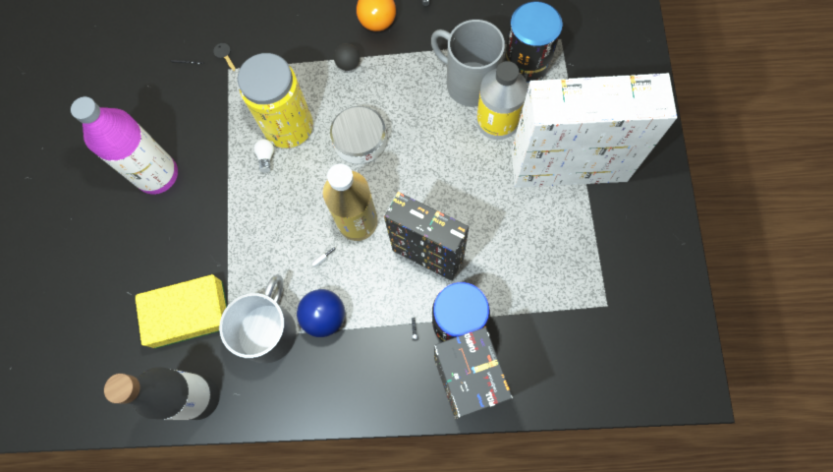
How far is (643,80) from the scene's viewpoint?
2.518 ft

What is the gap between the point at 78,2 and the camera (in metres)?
1.08

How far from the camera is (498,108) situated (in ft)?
2.90

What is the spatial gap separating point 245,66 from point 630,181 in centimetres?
58.3

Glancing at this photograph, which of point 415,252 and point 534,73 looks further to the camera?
point 534,73

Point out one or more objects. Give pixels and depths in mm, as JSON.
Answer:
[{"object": "bottle", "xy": [501, 101], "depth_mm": 875}, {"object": "mug", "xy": [258, 325], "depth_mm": 900}]

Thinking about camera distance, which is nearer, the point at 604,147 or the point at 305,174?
the point at 604,147

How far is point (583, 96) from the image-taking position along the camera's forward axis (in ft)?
2.50

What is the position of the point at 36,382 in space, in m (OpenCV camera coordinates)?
(-0.538, 0.207, 0.892)

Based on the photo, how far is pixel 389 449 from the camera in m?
1.42

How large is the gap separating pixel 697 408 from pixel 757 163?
0.97 m

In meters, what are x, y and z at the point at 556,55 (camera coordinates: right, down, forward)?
(0.226, -0.291, 1.017)

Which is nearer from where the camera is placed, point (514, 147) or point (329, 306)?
point (329, 306)

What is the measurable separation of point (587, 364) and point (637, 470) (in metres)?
0.67

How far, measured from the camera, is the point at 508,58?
0.97 metres

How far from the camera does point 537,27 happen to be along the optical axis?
906 millimetres

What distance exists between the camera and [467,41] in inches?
37.69

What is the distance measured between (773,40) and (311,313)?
1.52 metres
